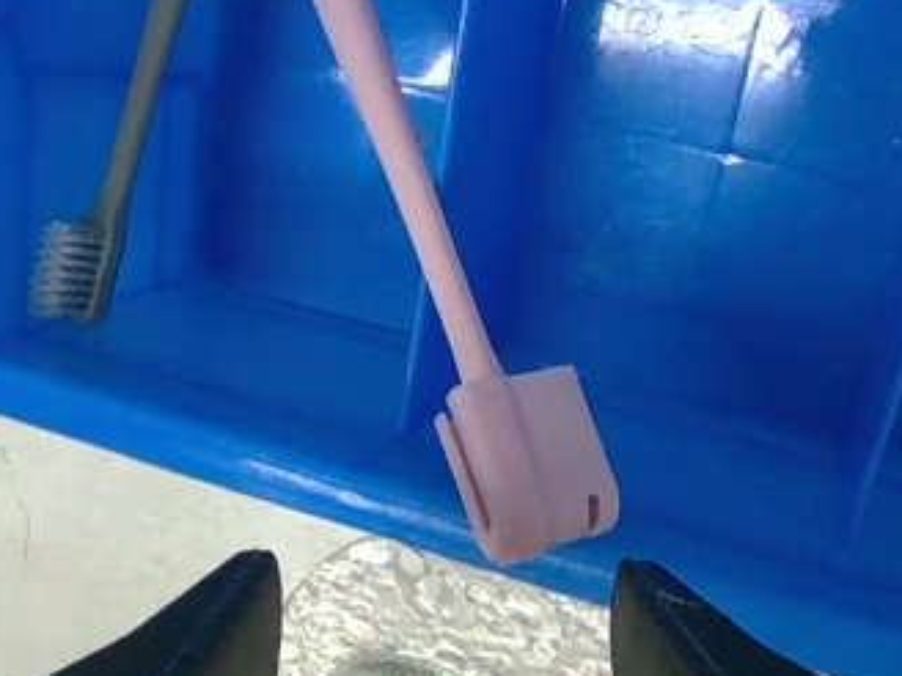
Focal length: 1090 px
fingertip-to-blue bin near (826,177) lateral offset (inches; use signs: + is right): +3
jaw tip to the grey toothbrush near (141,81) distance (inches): 5
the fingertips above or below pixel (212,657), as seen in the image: above
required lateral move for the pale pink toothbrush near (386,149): left
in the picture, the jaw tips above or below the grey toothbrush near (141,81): below
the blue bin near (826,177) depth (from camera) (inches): 9
